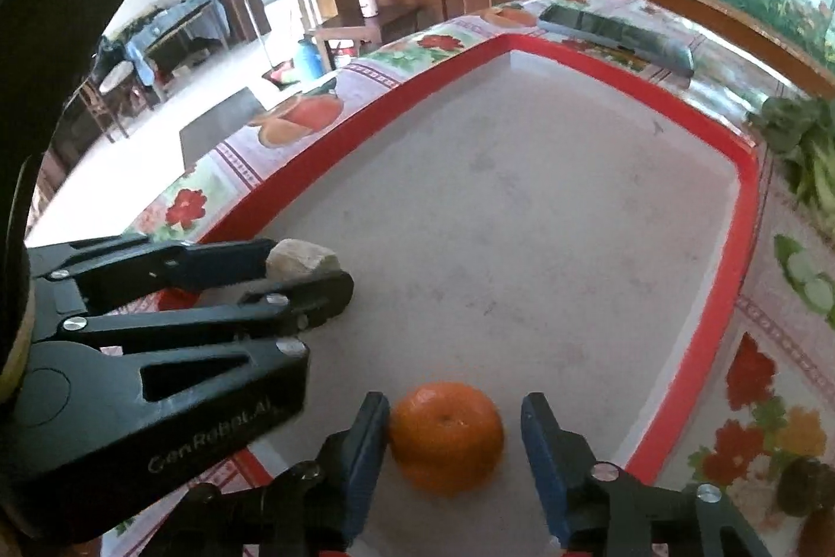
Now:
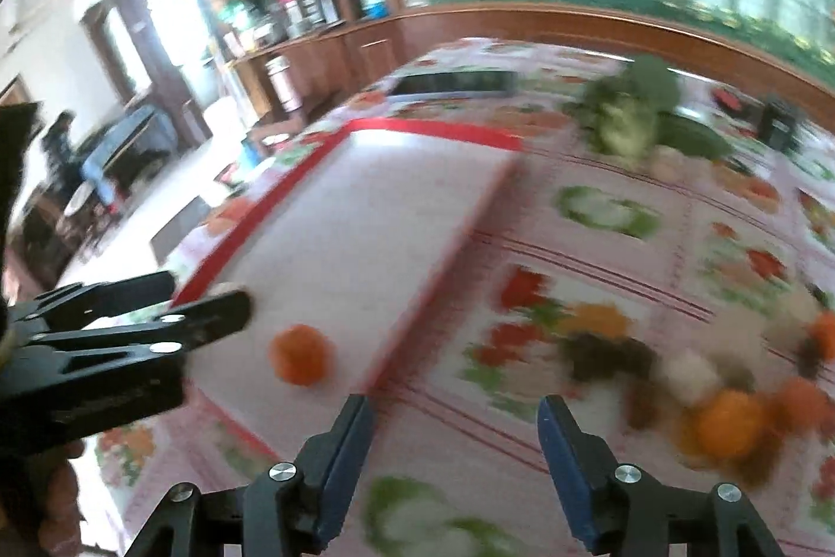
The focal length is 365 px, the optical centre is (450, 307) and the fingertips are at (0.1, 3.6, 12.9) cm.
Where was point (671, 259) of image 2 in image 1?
out of view
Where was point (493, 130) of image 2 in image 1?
[706, 120]
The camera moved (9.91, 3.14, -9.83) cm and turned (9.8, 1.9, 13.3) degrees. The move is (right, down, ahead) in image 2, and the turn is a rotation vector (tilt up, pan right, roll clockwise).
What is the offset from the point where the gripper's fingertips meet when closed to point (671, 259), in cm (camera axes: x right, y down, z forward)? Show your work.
Match in image 1: out of view, so can't triangulate
Estimated depth ~ 21.7 cm
Right of the camera ~ 15.2 cm
Down from the camera ~ -3.3 cm
From the fingertips = (right, down, depth) - fingertips = (15.2, -3.3, 21.7) - (0.1, 3.6, 12.9) = (15.1, -6.9, 8.8) cm
If I closed now, would that point be between the fingertips? no
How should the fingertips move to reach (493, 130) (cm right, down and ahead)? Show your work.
Match in image 1: (706, 120)
Lens distortion: too large to triangulate
Estimated depth ~ 28.6 cm
Right of the camera ~ 3.6 cm
Down from the camera ~ -15.2 cm
From the fingertips = (right, down, depth) - fingertips = (3.6, -15.2, 28.6) - (0.1, 3.6, 12.9) = (3.5, -18.8, 15.7) cm
If I closed now, would that point be between the fingertips? no
